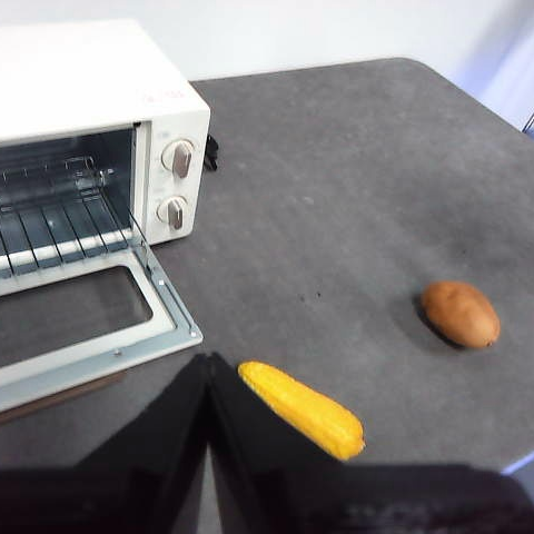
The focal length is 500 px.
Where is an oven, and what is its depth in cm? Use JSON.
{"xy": [9, 79], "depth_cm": 47.1}
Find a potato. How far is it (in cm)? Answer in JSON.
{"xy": [461, 314], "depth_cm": 57.1}
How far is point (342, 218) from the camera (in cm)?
72.5
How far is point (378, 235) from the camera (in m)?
0.711
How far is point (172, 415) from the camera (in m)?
0.095
